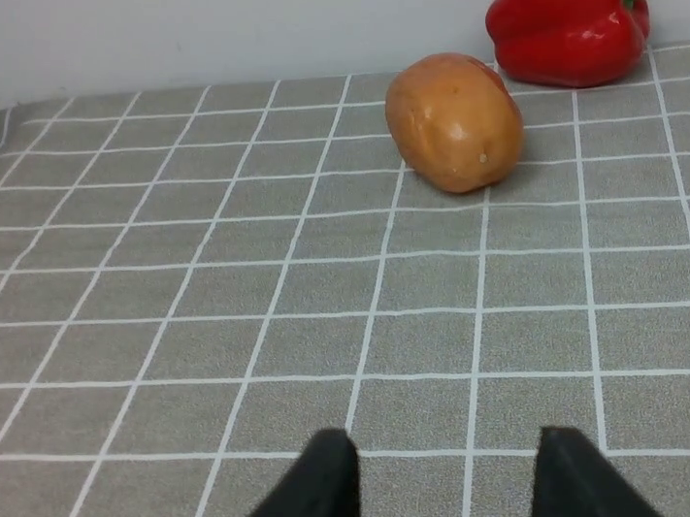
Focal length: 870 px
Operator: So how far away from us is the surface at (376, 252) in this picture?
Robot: 41.8 cm
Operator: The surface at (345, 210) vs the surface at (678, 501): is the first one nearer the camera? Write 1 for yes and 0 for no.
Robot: 0
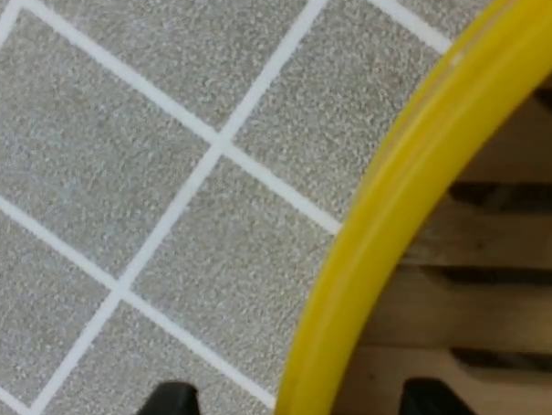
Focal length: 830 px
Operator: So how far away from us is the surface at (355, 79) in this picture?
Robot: 15.5 cm
